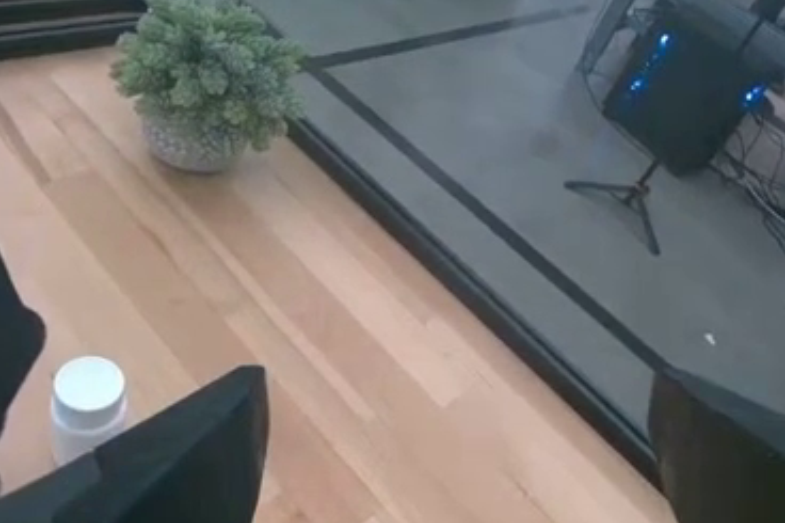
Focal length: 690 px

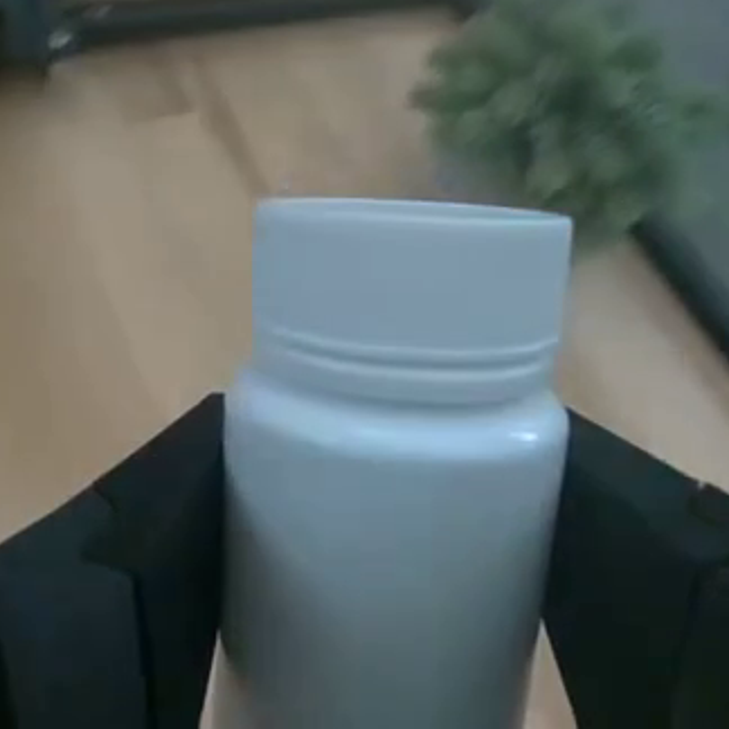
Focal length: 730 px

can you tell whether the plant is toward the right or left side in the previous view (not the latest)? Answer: left
